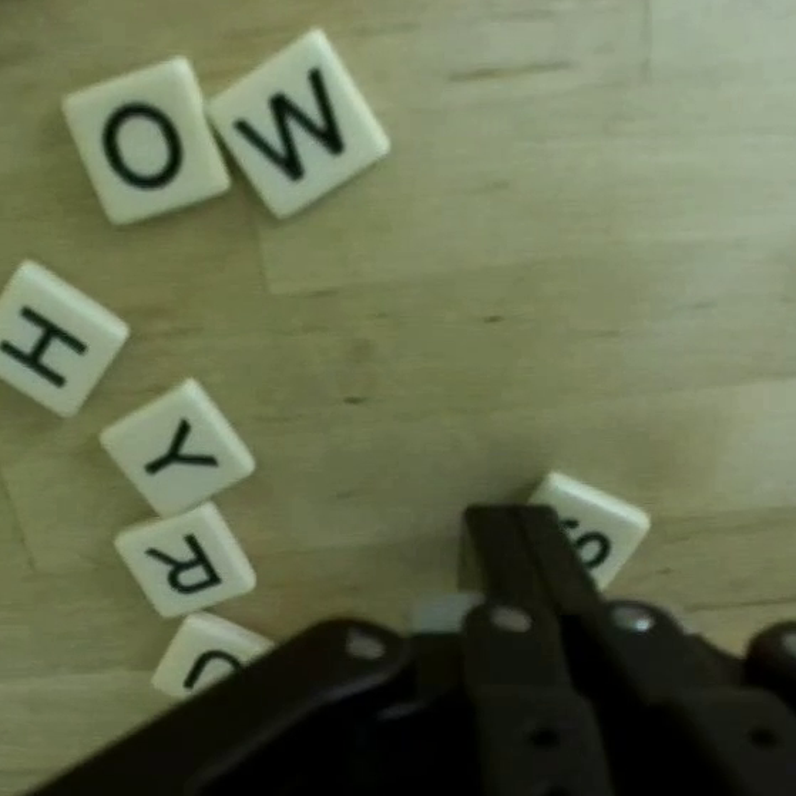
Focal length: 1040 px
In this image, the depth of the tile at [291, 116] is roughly 0.141 m.
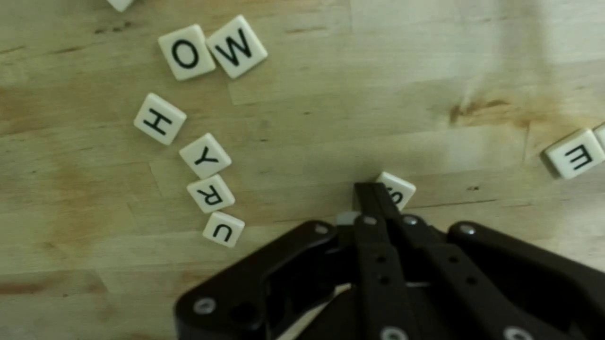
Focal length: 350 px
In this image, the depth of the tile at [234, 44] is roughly 0.140 m.
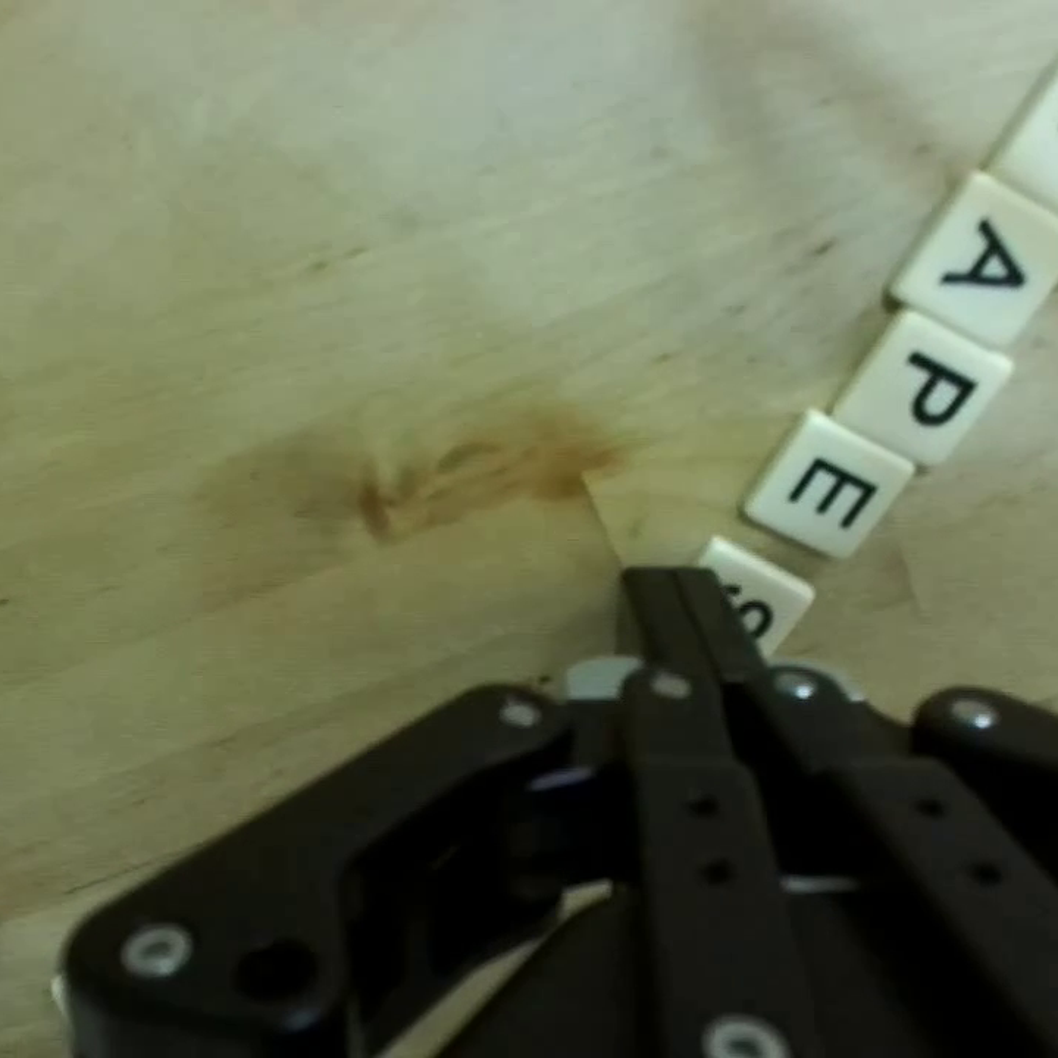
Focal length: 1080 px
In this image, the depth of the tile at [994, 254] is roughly 0.147 m.
